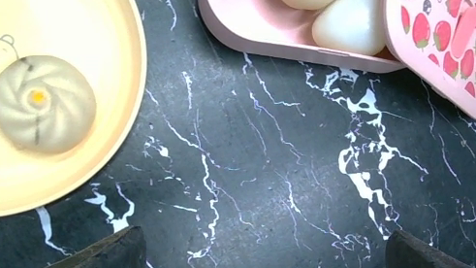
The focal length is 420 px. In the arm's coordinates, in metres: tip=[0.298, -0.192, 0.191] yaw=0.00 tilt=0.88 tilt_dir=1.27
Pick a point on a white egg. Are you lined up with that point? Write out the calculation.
White egg: at (348, 25)
Going straight down, the gripper lands at: (189, 196)
Error right in the image: about 0.101 m
Error up in the image: about 0.119 m
Image right, in the arm's axes = (cos(yaw), sin(yaw)) = (cos(0.00), sin(0.00)) = (1.000, 0.000)
Image up, in the arm's axes = (-sin(yaw), cos(yaw)) = (0.000, 1.000)
Move = error right * image right + error up * image up = 0.101 * (1.000, 0.000) + 0.119 * (0.000, 1.000) = (0.101, 0.119) m
Target = tip + move = (0.298, -0.192) + (0.101, 0.119) = (0.399, -0.073) m
Length of the move = sqrt(0.101^2 + 0.119^2) = 0.156 m
Lined up (within 0.02 m)? 0.156 >= 0.02, so no
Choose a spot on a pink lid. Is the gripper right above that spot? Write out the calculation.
Pink lid: at (445, 13)
Going straight down, the gripper lands at: (189, 196)
Error right in the image: about 0.184 m
Error up in the image: about 0.138 m
Image right, in the arm's axes = (cos(yaw), sin(yaw)) = (cos(0.00), sin(0.00)) = (1.000, 0.000)
Image up, in the arm's axes = (-sin(yaw), cos(yaw)) = (0.000, 1.000)
Move = error right * image right + error up * image up = 0.184 * (1.000, 0.000) + 0.138 * (0.000, 1.000) = (0.184, 0.138) m
Target = tip + move = (0.298, -0.192) + (0.184, 0.138) = (0.482, -0.054) m
Length of the move = sqrt(0.184^2 + 0.138^2) = 0.230 m
Lined up (within 0.02 m)? 0.230 >= 0.02, so no
